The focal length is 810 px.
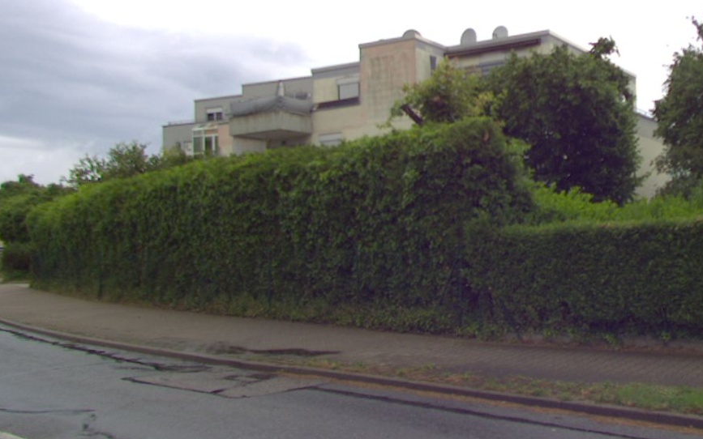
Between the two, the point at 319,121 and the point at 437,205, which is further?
the point at 319,121

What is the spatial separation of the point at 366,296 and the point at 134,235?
8.95 m

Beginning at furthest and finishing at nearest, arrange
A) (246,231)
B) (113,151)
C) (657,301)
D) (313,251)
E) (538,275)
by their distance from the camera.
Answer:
(113,151) → (246,231) → (313,251) → (538,275) → (657,301)

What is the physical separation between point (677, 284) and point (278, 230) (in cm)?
842

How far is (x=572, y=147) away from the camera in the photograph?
21.8 metres

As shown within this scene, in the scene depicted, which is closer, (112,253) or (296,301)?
(296,301)

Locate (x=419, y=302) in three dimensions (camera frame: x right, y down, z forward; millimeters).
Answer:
(1113, 1299, 13068)

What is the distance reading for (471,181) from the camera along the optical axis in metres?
11.8

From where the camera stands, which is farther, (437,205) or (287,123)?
(287,123)

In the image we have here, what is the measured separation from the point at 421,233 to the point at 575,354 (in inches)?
143

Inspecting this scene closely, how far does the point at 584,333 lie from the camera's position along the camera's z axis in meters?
10.5

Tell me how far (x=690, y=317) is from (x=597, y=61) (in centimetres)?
1057

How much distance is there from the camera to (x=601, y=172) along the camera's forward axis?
834 inches

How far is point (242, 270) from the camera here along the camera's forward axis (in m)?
16.9

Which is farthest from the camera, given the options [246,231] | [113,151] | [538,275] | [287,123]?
[113,151]

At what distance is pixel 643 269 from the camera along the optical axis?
9.96m

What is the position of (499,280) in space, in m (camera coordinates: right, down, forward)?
(2.11, 0.85, 11.35)

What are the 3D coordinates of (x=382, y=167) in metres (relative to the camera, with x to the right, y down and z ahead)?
(0.52, -0.83, 13.29)

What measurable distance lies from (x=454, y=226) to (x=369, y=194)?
6.24 feet

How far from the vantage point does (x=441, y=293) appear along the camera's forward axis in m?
12.2

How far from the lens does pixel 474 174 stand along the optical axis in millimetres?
11781

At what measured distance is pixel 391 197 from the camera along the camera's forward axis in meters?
13.1

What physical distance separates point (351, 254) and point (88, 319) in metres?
6.82
